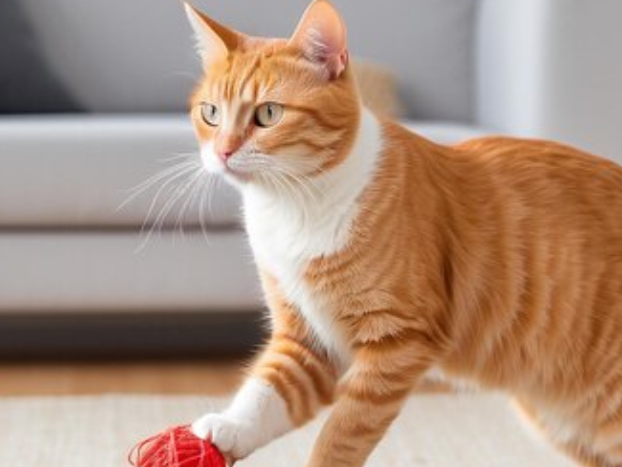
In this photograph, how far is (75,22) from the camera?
3640 mm

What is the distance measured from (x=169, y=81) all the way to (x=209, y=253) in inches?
28.0

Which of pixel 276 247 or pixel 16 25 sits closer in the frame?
pixel 276 247

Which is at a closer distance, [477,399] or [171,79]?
[477,399]

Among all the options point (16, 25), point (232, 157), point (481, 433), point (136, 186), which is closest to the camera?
point (232, 157)

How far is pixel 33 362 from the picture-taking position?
332cm

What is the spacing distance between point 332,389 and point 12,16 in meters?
1.92

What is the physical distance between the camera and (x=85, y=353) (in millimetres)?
3476

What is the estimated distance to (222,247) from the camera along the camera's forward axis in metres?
3.01

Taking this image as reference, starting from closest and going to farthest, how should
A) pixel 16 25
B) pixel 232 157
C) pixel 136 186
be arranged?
1. pixel 232 157
2. pixel 136 186
3. pixel 16 25

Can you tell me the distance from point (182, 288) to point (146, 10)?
86 centimetres

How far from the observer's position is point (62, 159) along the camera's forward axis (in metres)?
2.92

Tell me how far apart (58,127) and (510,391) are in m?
1.42

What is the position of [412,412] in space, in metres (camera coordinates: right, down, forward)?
(0.16, 0.29, 2.68)

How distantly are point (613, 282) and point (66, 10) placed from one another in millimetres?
2171

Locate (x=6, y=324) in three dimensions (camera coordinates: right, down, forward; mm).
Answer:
(-714, 213, 3879)

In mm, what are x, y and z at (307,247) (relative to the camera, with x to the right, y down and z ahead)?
(-4, 15, 1681)

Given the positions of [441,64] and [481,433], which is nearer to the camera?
[481,433]

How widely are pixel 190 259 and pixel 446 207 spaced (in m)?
1.33

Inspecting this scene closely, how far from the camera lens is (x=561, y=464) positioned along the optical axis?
221 cm

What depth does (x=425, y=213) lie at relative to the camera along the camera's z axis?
170cm

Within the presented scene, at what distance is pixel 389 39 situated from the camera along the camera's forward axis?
3.64 metres

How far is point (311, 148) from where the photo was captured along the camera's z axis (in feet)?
5.42
